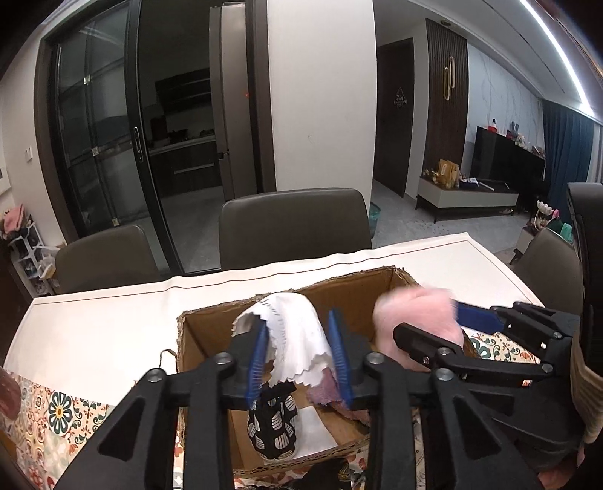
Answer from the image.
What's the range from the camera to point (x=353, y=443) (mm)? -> ~103 millimetres.
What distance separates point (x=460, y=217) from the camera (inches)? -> ~86.5 inches.
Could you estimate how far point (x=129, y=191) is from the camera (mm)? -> ~1116 millimetres.
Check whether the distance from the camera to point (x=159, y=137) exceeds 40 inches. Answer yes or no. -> Yes.
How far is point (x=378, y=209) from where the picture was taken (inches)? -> ~70.3 inches.
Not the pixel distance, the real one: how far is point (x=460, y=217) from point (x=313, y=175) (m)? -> ~2.036 metres.
